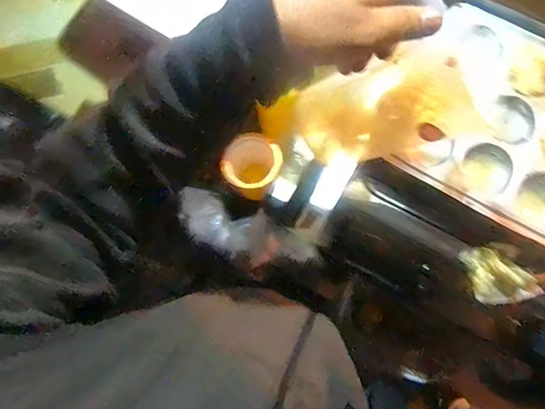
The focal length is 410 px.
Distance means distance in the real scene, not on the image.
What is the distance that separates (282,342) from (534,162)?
0.343m

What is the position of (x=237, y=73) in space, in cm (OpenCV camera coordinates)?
(-2.6, -9.8, 30.3)

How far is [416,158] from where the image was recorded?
0.471 metres

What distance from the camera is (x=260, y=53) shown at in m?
0.296

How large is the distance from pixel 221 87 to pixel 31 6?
62.7 centimetres

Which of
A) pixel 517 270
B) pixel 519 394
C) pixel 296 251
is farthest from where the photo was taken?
pixel 296 251

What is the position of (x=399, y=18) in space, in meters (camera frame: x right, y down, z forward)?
(0.084, -0.123, 0.263)

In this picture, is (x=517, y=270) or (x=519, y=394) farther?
(x=517, y=270)

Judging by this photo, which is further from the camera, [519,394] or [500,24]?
[500,24]

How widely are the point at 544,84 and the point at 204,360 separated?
0.473 meters

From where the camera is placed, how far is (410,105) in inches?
15.18

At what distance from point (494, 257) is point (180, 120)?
1.199 feet

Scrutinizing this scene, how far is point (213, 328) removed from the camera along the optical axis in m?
0.341

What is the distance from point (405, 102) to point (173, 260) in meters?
0.330

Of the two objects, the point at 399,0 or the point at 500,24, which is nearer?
the point at 399,0

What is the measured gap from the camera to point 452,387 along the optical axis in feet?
1.444

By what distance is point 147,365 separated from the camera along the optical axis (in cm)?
26.8

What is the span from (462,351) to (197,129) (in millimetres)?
375

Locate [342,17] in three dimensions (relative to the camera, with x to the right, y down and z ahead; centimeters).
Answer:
(4.4, -11.7, 25.0)

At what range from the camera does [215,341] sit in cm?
32.8

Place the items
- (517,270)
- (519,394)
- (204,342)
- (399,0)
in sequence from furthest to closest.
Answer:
(517,270)
(519,394)
(204,342)
(399,0)

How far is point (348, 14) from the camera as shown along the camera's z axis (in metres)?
0.251

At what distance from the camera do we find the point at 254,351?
0.345 meters
